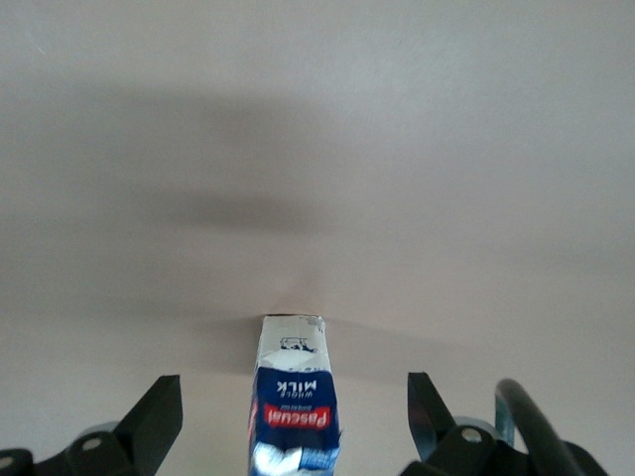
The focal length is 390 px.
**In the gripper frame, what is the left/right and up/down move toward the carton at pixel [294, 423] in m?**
0.009m left and 0.105m down

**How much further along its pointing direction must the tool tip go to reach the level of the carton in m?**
0.133m

